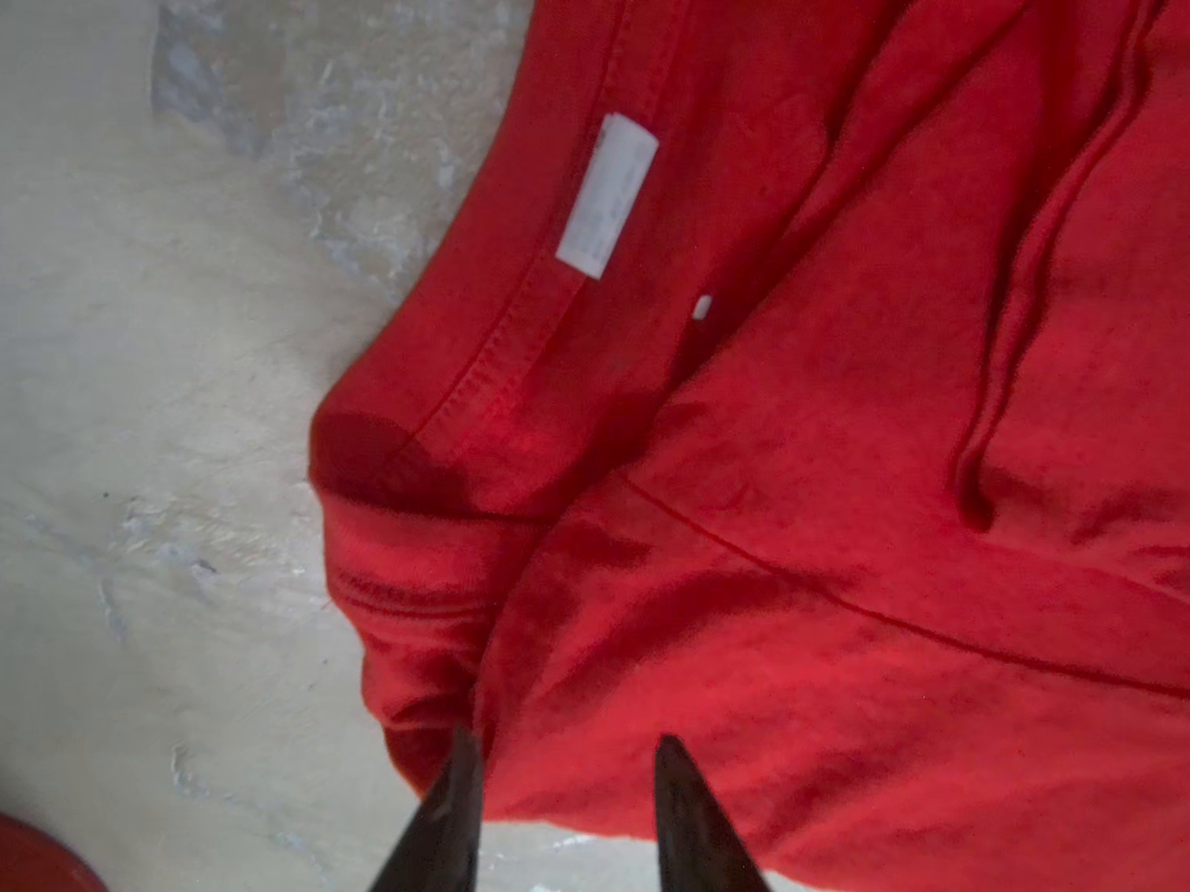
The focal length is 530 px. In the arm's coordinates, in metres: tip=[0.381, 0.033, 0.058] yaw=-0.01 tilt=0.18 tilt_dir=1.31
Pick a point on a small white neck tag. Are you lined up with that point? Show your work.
Small white neck tag: at (607, 195)
Going straight down, the gripper lands at: (561, 654)
Gap right in the image ~ 0.009 m
Gap up in the image ~ 0.092 m
Image right, in the arm's axes = (cos(yaw), sin(yaw)) = (cos(-0.01), sin(-0.01)) = (1.000, -0.010)
Image up, in the arm's axes = (-sin(yaw), cos(yaw)) = (0.010, 1.000)
Move = gap right * image right + gap up * image up = 0.009 * (1.000, -0.010) + 0.092 * (0.010, 1.000) = (0.010, 0.092) m
Goal = tip + move = (0.381, 0.033) + (0.010, 0.092) = (0.391, 0.125) m
Distance to move = sqrt(0.010**2 + 0.092**2) = 0.093 m
Lined up (within 0.02 m)? 0.093 >= 0.02, so no
